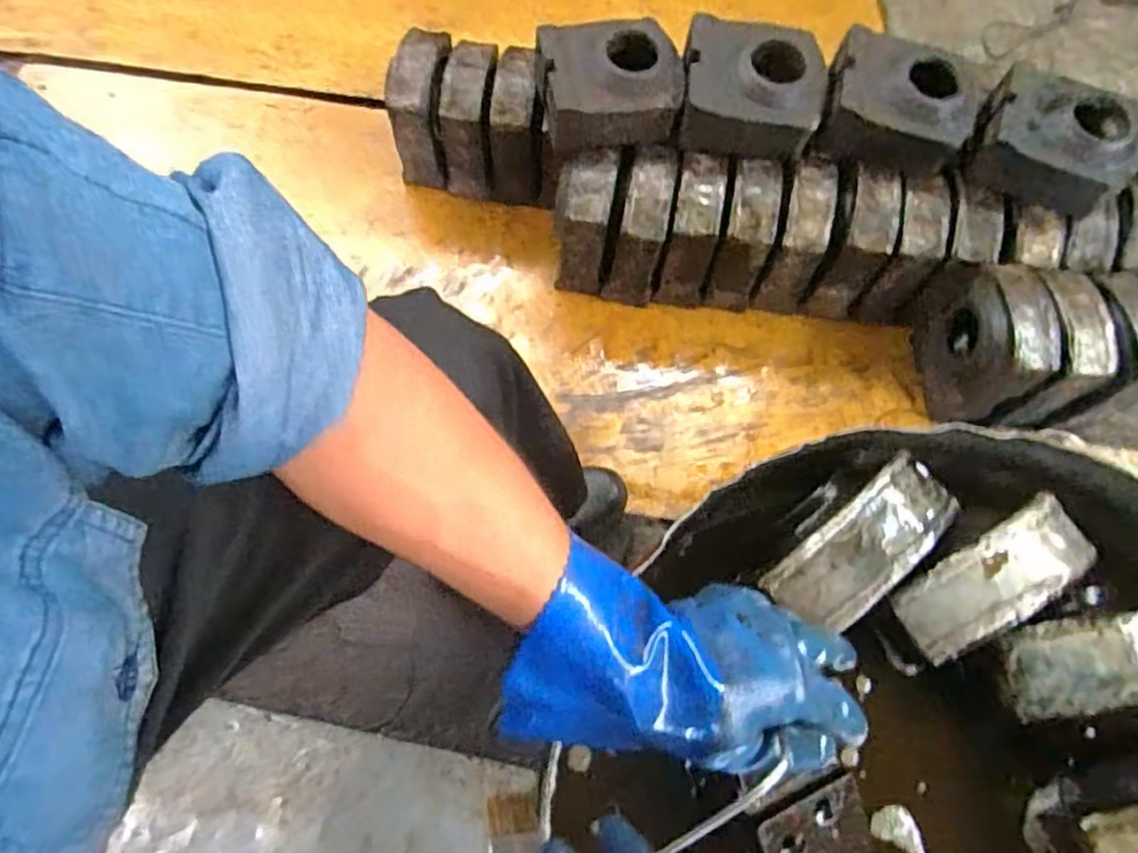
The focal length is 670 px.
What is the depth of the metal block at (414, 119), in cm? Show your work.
Edge pixels: (419, 29), (413, 185)
Physical size ≈ 24.9 cm
Size in the image = √((419 - 413)² + (185 - 29)²) = 156 px
Depth = focal length · physical size / size in the image = 670 · 24.9 / 156 = 106.9 cm
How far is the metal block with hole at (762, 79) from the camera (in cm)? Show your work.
Edge pixels: (685, 86), (828, 86)
Physical size ≈ 19.4 cm
Size in the image = 828 - 685 = 143 px
Depth = focal length · physical size / size in the image = 670 · 19.4 / 143 = 90.9 cm
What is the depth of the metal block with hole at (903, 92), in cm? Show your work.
Edge pixels: (828, 89), (976, 122)
Physical size ≈ 20.5 cm
Size in the image = √((976 - 828)² + (122 - 89)²) = 152 px
Depth = focal length · physical size / size in the image = 670 · 20.5 / 152 = 90.4 cm
